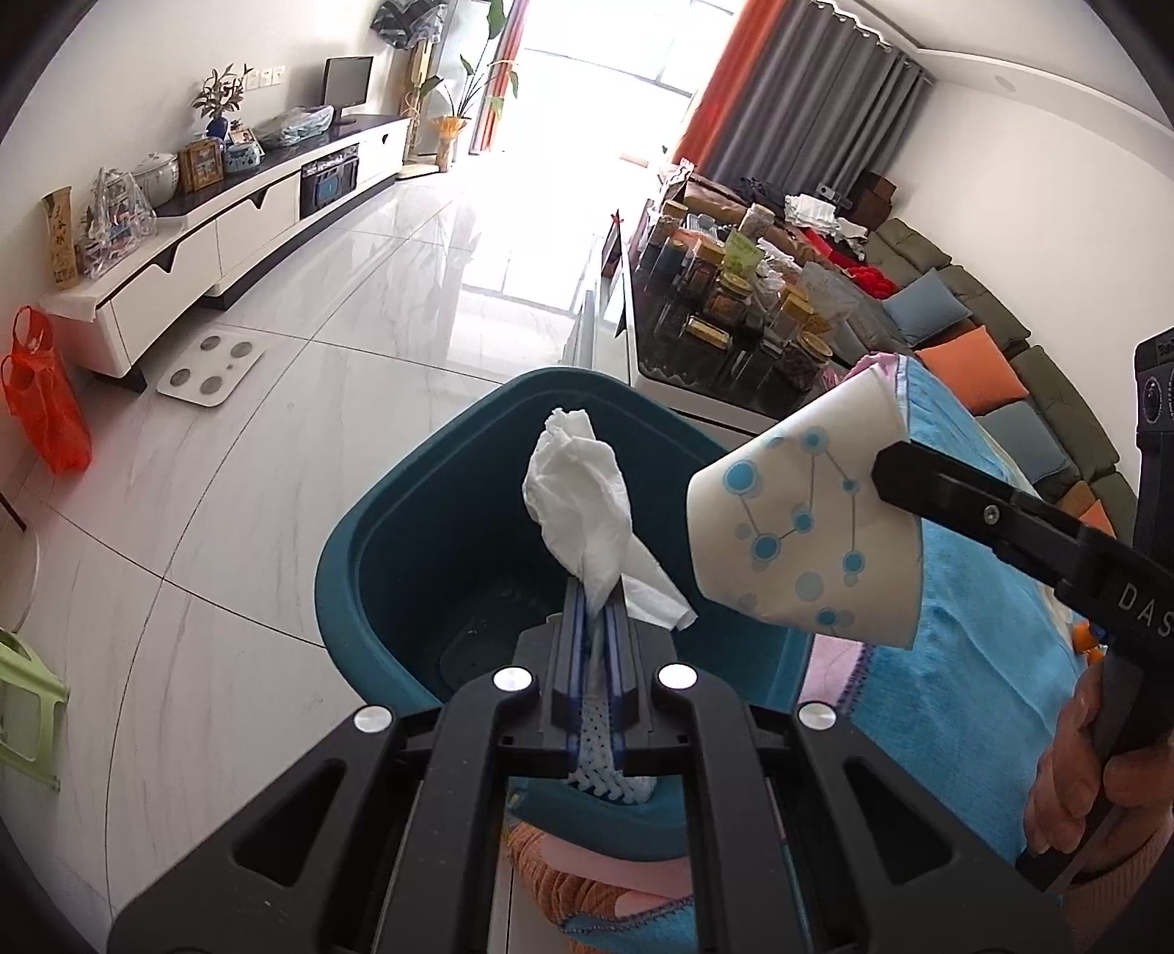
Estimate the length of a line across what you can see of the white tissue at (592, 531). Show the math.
Real size ≈ 2.4 cm
Edge pixels: (551, 553), (630, 513)
Size in the image = √((630 - 551)² + (553 - 513)²) = 89 px
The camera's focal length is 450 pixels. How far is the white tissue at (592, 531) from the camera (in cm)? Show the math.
Depth = focal length × real size / size in the image = 450 × 2.4 / 89 = 12.1 cm
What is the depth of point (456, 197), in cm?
204.8
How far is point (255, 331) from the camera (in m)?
1.019
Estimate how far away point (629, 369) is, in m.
0.768
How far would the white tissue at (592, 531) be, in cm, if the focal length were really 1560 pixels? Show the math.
Depth = focal length × real size / size in the image = 1560 × 2.4 / 89 = 42.1 cm
